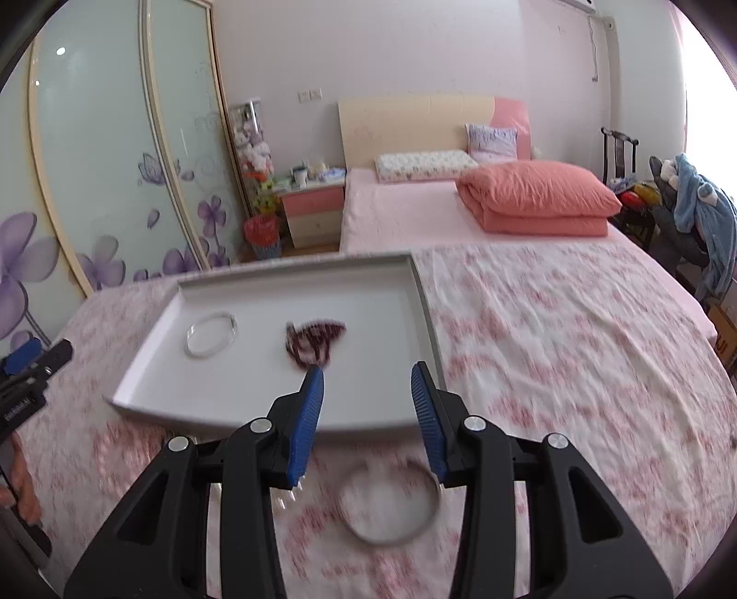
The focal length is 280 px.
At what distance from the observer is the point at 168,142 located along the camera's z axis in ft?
3.520

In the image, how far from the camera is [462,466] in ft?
0.197

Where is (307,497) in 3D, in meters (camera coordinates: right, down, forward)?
(-0.040, 0.131, 0.151)

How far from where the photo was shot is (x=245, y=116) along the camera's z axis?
1559mm

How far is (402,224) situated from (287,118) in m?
1.389

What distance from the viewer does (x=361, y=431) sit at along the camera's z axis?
16.1cm

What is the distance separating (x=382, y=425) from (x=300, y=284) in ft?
0.710

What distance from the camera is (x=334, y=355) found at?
0.249 meters

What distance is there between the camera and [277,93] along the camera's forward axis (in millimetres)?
1606

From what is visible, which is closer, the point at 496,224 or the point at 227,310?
the point at 227,310

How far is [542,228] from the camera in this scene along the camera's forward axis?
95.6 cm

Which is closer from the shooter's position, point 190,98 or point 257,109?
point 190,98

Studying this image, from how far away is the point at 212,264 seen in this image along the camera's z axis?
159.8 centimetres

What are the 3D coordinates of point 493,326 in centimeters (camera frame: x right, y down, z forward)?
(12.0, 2.6, 25.4)

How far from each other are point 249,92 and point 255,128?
0.376 metres

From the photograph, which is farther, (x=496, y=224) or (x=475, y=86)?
(x=475, y=86)

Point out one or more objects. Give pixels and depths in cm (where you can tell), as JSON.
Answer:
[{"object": "floral cloth", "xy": [552, 332], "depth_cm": 23.6}, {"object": "brownish ring bangle", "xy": [392, 502]}]

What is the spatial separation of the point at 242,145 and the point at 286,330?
1.947m
